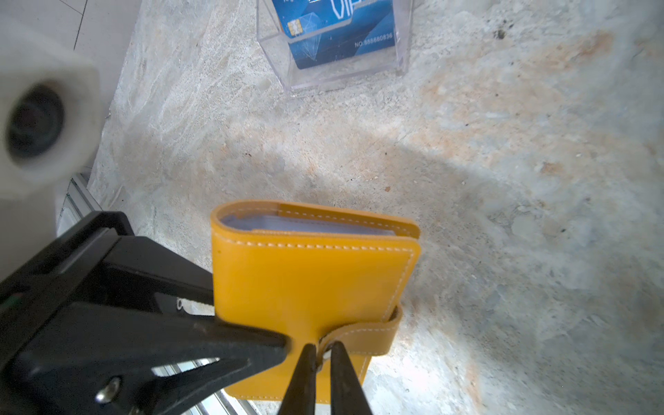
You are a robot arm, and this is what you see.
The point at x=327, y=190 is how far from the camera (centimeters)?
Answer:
Roughly 19 centimeters
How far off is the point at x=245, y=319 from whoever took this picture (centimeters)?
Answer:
Roughly 9 centimeters
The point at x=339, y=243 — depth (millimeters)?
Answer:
Roughly 76 millimeters
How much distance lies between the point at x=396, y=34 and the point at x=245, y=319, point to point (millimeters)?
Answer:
Roughly 191 millimeters
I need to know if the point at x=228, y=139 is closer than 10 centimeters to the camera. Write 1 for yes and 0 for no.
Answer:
0
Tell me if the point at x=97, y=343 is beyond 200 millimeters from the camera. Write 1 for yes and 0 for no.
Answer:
0
